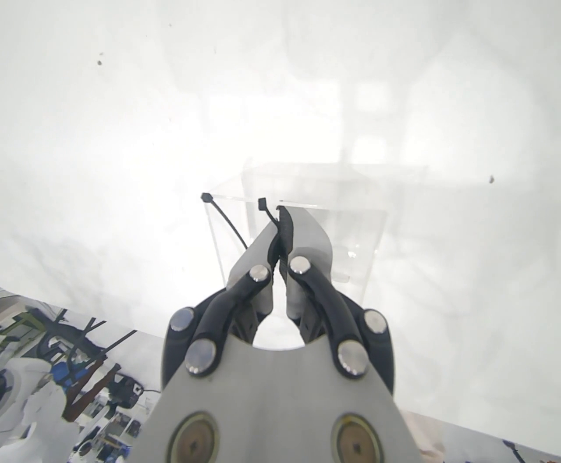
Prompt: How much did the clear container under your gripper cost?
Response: I can't tell from the photo.

Prompt: distance from point (x=365, y=158) to the point at (x=351, y=228) in millimetres? Roughly is fine. Reply in plain English.
Response: The Euclidean distance from point (x=365, y=158) to the point at (x=351, y=228) measures 48 mm.

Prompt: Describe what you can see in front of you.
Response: My two-fingered gripper is reaching over a bright white surface, with a clear, see-through container beneath its fingertips. Two thin black strips with small square ends, which look like cable ties, stick up around the container's edge and my fingers. A cluttered area with assorted dark and coloured items is visible at the lower left.

